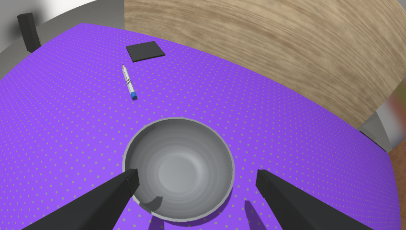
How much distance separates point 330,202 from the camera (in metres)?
0.208

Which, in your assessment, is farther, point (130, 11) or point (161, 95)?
point (130, 11)

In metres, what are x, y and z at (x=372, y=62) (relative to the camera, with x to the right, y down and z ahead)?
(0.791, -0.243, 0.413)

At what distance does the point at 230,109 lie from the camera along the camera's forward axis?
11.99 inches

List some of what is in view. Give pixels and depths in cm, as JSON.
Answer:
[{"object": "pencil", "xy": [129, 83], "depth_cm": 28.2}, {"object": "tile", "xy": [144, 51], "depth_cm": 37.0}, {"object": "bowl", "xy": [180, 168], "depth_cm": 20.8}]

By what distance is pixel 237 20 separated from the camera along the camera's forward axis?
58.3cm

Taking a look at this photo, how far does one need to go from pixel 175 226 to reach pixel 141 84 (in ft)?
0.838

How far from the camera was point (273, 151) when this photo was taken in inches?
10.31

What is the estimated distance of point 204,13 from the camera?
1.985 feet

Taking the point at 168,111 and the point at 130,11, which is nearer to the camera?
the point at 168,111

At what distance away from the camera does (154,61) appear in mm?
356

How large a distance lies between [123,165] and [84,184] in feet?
0.278

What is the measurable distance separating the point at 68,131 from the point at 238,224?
0.296 m

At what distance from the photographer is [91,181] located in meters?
0.168

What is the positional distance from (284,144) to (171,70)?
0.284 metres

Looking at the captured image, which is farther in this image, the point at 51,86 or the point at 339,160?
the point at 339,160

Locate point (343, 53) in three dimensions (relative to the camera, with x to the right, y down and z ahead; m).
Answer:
(0.621, -0.271, 0.472)

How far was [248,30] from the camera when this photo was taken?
1.968 ft
